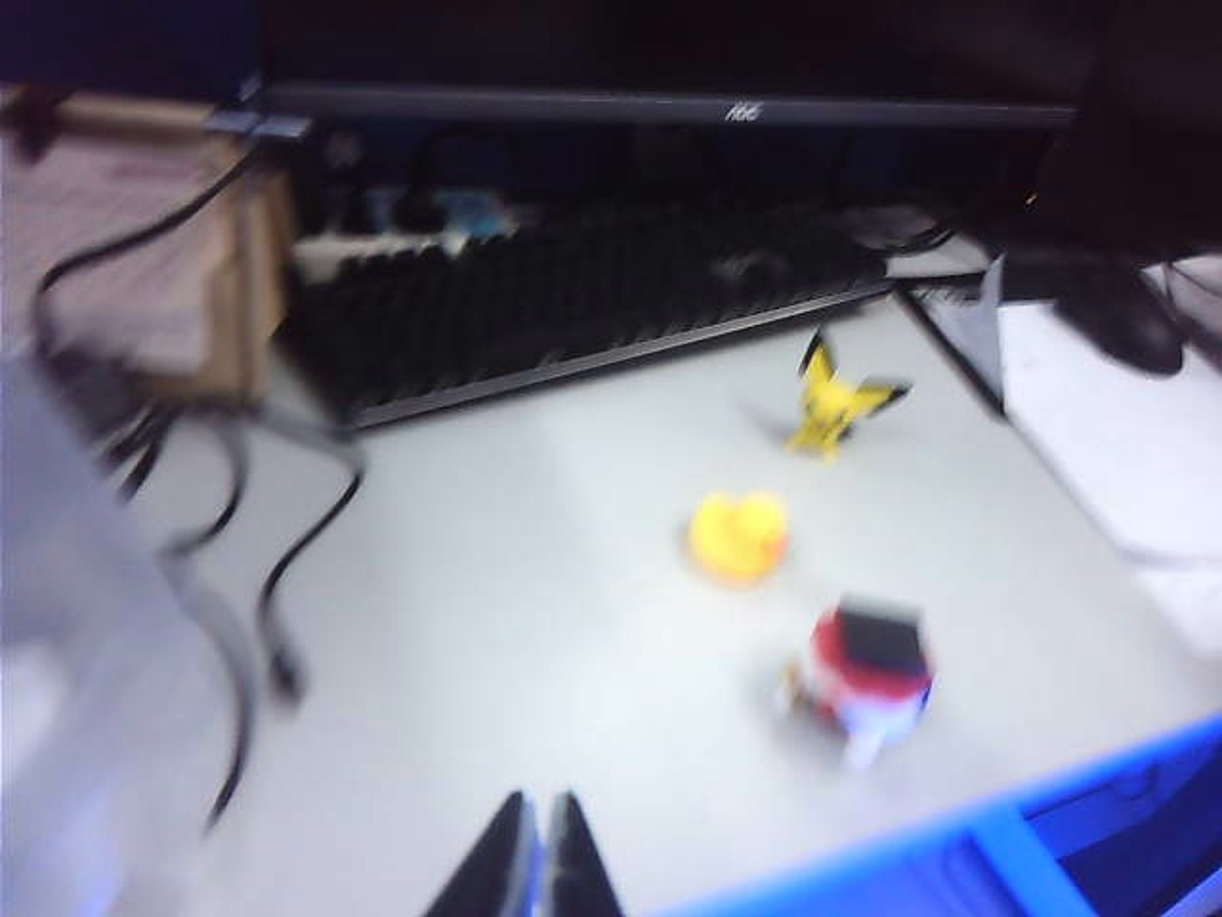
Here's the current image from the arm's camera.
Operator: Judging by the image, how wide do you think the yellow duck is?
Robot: Around 54 mm.
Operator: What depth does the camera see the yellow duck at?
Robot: Around 437 mm.
